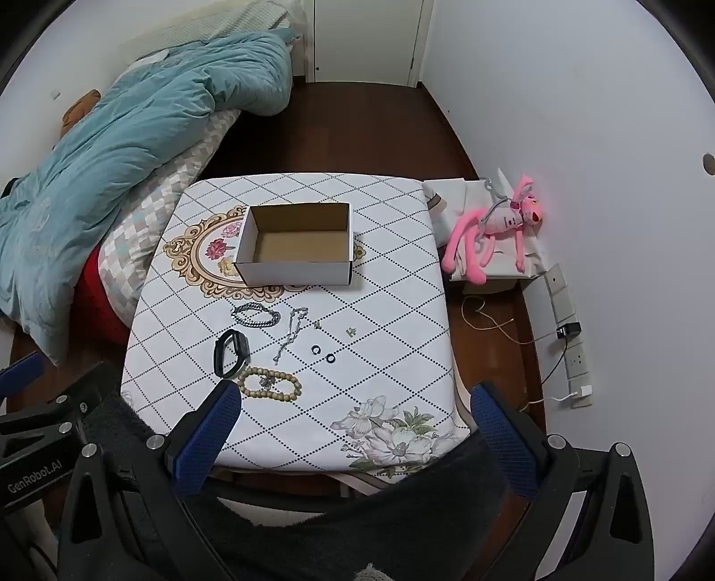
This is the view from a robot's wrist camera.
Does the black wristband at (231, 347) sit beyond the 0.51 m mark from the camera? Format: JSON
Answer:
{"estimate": false}
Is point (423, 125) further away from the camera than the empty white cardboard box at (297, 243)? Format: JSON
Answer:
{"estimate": true}
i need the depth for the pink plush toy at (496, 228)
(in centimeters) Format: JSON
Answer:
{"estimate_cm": 81.5}
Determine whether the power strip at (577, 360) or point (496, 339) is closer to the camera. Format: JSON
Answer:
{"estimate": "power strip at (577, 360)"}
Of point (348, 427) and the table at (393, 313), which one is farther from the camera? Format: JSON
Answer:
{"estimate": "table at (393, 313)"}
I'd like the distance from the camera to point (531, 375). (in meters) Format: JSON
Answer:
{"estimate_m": 0.810}
